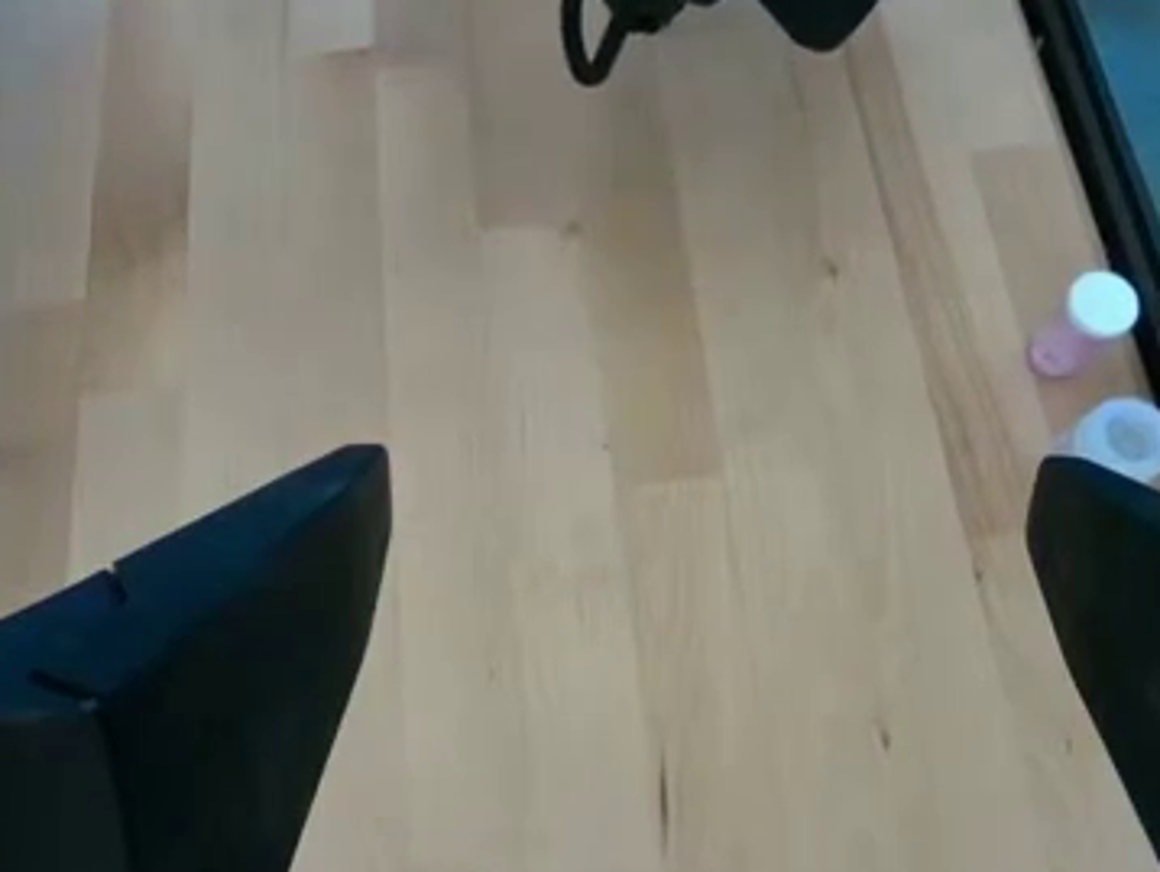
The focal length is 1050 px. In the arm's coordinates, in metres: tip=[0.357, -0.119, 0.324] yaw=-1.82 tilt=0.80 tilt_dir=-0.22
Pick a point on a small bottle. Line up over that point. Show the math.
Small bottle: pixel (1103, 309)
Where the gripper would land: (672, 740)
Gap right in the picture ~ 0.168 m
Gap up in the picture ~ 0.149 m
Picture right, in the arm's axes = (cos(yaw), sin(yaw)) = (cos(-1.82), sin(-1.82)) = (-0.247, -0.969)
Picture up, in the arm's axes = (-sin(yaw), cos(yaw)) = (0.969, -0.247)
Move = gap right * picture right + gap up * picture up = 0.168 * (-0.247, -0.969) + 0.149 * (0.969, -0.247) = (0.103, -0.200) m
Target = tip + move = (0.357, -0.119) + (0.103, -0.200) = (0.460, -0.319) m
Distance to move = sqrt(0.103**2 + (-0.200)**2) = 0.225 m
Lined up before the move (within 0.02 m)? 0.225 >= 0.02, so no
